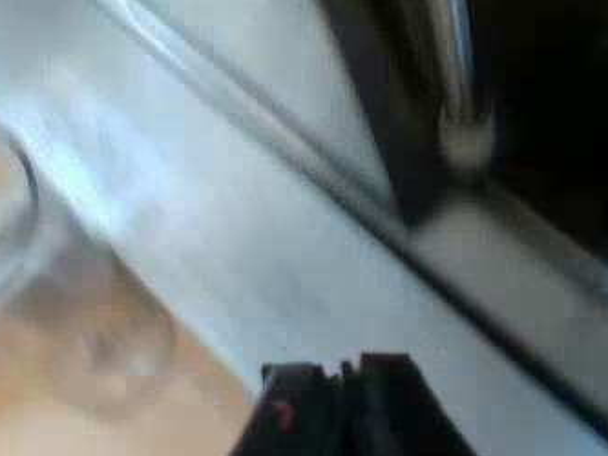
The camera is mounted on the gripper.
Judging from the image, how far is point x=473, y=436 from the espresso machine at x=265, y=227? Answer: About 3.0 inches
For this image, determine the depth of the espresso machine at x=265, y=227. Answer: About 11.3 inches
Tell me how far into the scene point x=492, y=269 sits, measured from the camera. Answer: About 10.5 inches
i need the depth for point x=238, y=338 Answer: About 10.8 inches
What's the depth to point x=473, y=436? Answer: About 10.0 inches
Point x=342, y=354 from point x=238, y=338, distance? Answer: About 1.0 inches
is point x=117, y=103 behind point x=342, y=354 depth-wise Answer: Yep
